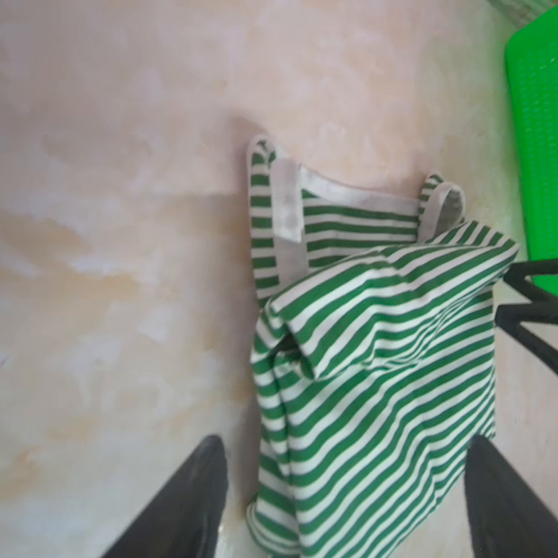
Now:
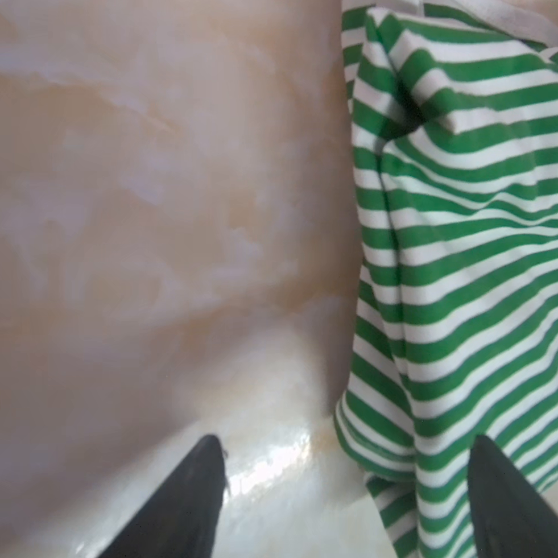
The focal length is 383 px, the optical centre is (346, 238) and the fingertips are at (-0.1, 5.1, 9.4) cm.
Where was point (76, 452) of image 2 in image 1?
[101, 513]
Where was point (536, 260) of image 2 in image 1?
[385, 379]
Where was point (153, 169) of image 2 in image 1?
[160, 318]
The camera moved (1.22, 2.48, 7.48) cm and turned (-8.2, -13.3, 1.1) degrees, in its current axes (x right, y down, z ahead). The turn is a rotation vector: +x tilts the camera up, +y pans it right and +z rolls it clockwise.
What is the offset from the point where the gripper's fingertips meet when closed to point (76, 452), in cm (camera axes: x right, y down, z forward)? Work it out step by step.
Match in image 1: (101, 513)
Lens distortion: small
Without the rotation = (101, 513) rotated by (8.2, 13.3, -1.1) degrees = (229, 418)
Disparity in x = 229 - 76 = 153 px
Pixels from centre = 229 - 346 = -117 px
Depth = (focal length * move right - pixels from centre * move ahead) / disparity = (383 * 1.22 - (-117) * 7.48) / 153 = (467.26 - (-875.16)) / 153 = 1342.42 / 153 = 8.8 cm
Right of the camera ~ -6.2 cm
Down from the camera ~ 4.6 cm
From the fingertips = (right, down, depth) - fingertips = (-6.2, 4.6, 8.8) - (-0.1, 5.1, 9.4) = (-6.1, -0.5, -0.6) cm
Between the fingers? no
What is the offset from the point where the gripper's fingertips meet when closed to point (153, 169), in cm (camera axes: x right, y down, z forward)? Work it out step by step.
Match in image 1: (160, 318)
Lens distortion: small
Without the rotation = (160, 318) rotated by (8.2, 13.3, -1.1) degrees = (264, 260)
Disparity in x = 264 - 153 = 111 px
Pixels from centre = 264 - 346 = -82 px
Depth = (focal length * move right - pixels from centre * move ahead) / disparity = (383 * 1.22 - (-82) * 7.48) / 111 = (467.26 - (-613.36)) / 111 = 1080.62 / 111 = 9.7 cm
Right of the camera ~ -4.9 cm
Down from the camera ~ -1.6 cm
From the fingertips = (right, down, depth) - fingertips = (-4.9, -1.6, 9.7) - (-0.1, 5.1, 9.4) = (-4.8, -6.7, 0.3) cm
Between the fingers? no
